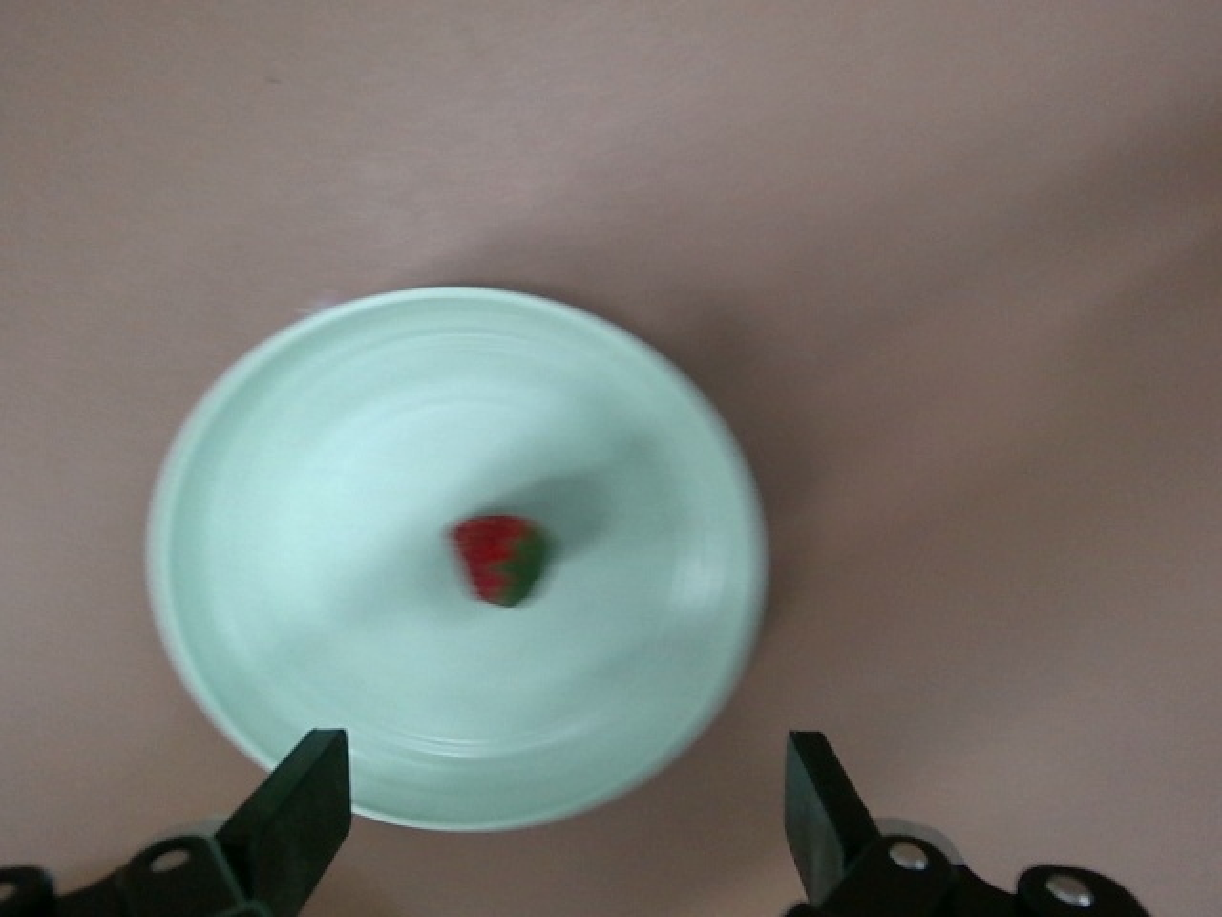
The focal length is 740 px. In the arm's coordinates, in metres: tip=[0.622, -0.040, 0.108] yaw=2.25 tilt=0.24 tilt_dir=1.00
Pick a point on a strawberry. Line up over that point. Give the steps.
Strawberry: at (503, 549)
Spot straight below the gripper: (563, 546)
Error right in the image ≈ -0.020 m
Error up in the image ≈ 0.009 m
Image right, in the arm's axes = (cos(yaw), sin(yaw)) = (cos(2.25), sin(2.25)) = (-0.628, 0.778)
Image up, in the arm's axes = (-sin(yaw), cos(yaw)) = (-0.778, -0.628)
Move = error right × image right + error up × image up = -0.020 × (-0.628, 0.778) + 0.009 × (-0.778, -0.628) = (0.006, -0.021) m
New position = tip + move = (0.622, -0.040) + (0.006, -0.021) = (0.628, -0.061) m
Length of the move = √(0.006² + (-0.021)²) = 0.022 m
Lined up already (within 0.02 m)? 0.022 ≥ 0.02, so no
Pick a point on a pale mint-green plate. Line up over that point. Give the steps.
Pale mint-green plate: at (401, 415)
Spot straight below the gripper: (563, 546)
Error right in the image ≈ -0.052 m
Error up in the image ≈ 0.051 m
Image right, in the arm's axes = (cos(yaw), sin(yaw)) = (cos(2.25), sin(2.25)) = (-0.628, 0.778)
Image up, in the arm's axes = (-sin(yaw), cos(yaw)) = (-0.778, -0.628)
Move = error right × image right + error up × image up = -0.052 × (-0.628, 0.778) + 0.051 × (-0.778, -0.628) = (-0.007, -0.072) m
New position = tip + move = (0.622, -0.040) + (-0.007, -0.072) = (0.615, -0.112) m
Length of the move = √((-0.007)² + (-0.072)²) = 0.072 m
Lined up already (within 0.02 m)? 0.072 ≥ 0.02, so no
